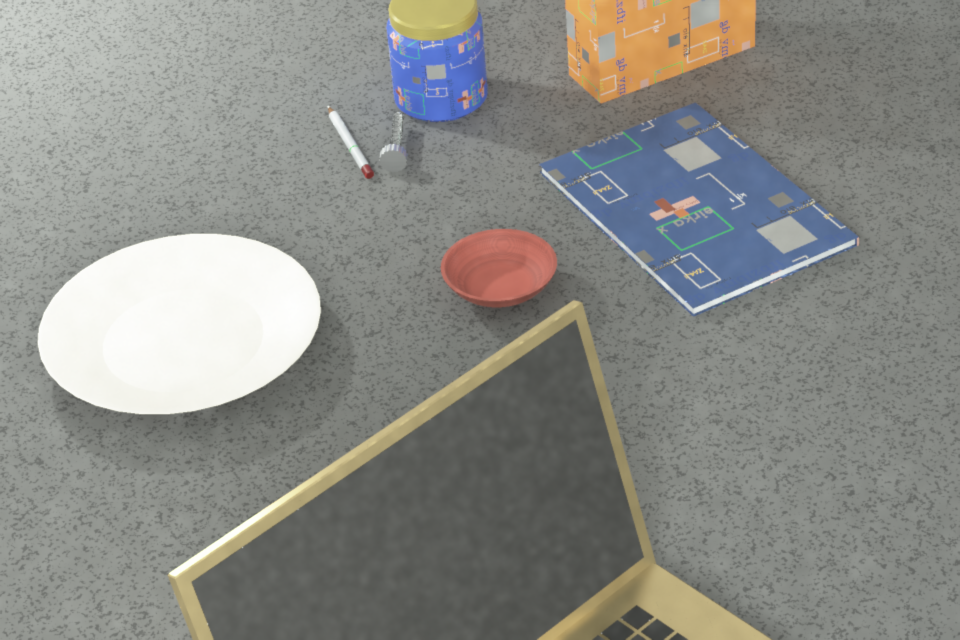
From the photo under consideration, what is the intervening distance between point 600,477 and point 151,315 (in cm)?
48.1

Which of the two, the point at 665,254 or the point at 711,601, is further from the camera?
the point at 665,254

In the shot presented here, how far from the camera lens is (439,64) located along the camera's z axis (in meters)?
2.09

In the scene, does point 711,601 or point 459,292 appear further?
point 459,292

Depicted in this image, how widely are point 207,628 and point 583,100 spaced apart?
84.4 centimetres

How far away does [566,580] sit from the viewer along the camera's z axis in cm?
162.5

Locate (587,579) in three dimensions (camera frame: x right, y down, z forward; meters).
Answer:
(0.073, 0.177, 1.638)

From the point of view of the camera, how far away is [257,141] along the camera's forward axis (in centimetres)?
212.9

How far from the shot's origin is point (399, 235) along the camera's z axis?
200.9cm

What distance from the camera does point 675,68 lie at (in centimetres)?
215.9

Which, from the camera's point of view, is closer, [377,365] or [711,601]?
[711,601]

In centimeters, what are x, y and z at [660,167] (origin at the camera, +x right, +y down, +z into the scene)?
(15.3, -13.0, 204.3)

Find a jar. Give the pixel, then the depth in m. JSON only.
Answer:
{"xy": [437, 58], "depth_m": 2.084}

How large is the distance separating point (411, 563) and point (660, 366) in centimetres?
39.3

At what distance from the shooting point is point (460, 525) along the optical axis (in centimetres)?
155.3

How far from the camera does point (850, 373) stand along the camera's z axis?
1.84 metres

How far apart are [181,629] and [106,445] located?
210mm

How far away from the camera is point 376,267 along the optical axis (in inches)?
77.85

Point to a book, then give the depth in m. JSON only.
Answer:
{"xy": [697, 208], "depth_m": 1.995}
